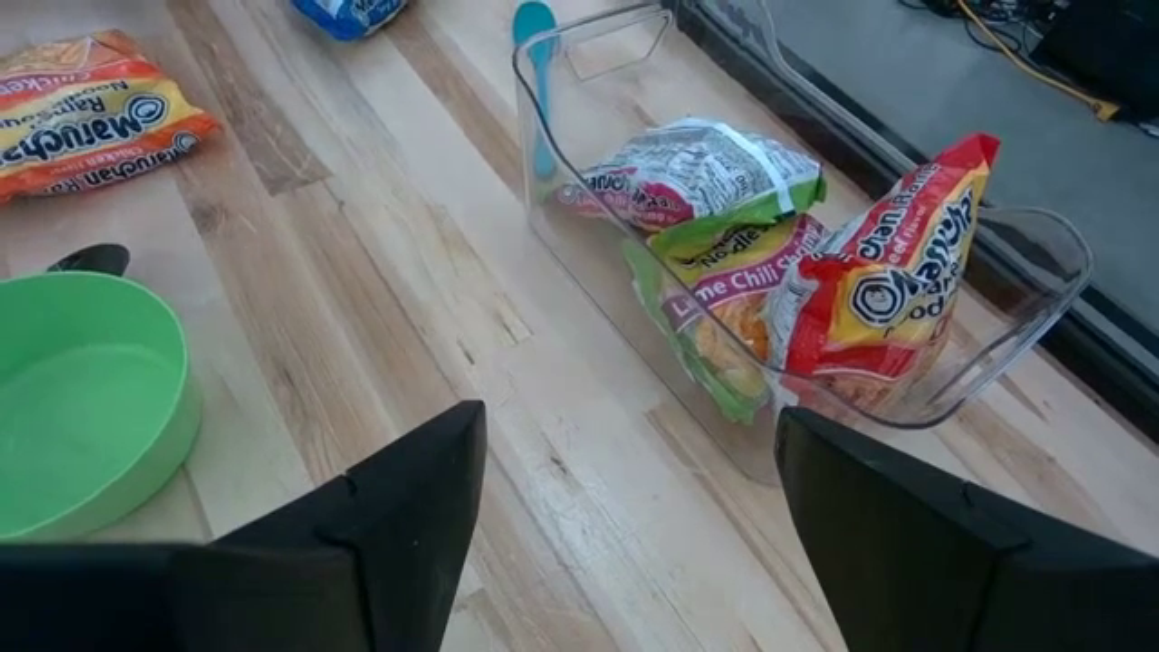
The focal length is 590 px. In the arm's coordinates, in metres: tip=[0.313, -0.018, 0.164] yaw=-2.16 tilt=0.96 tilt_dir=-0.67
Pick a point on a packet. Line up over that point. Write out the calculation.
Packet: pixel (98, 118)
Spot straight below the gripper: (561, 600)
Gap right in the picture ~ -0.273 m
Gap up in the picture ~ 0.243 m
Picture right, in the arm's axes = (cos(yaw), sin(yaw)) = (cos(-2.16), sin(-2.16)) = (-0.556, -0.831)
Picture up, in the arm's axes = (-sin(yaw), cos(yaw)) = (0.831, -0.556)
Move = gap right * picture right + gap up * picture up = -0.273 * (-0.556, -0.831) + 0.243 * (0.831, -0.556) = (0.354, 0.092) m
New position = tip + move = (0.313, -0.018) + (0.354, 0.092) = (0.667, 0.074) m
Length of the move = sqrt(0.354**2 + 0.092**2) = 0.366 m
Already lined up (within 0.02 m)? 0.366 >= 0.02, so no
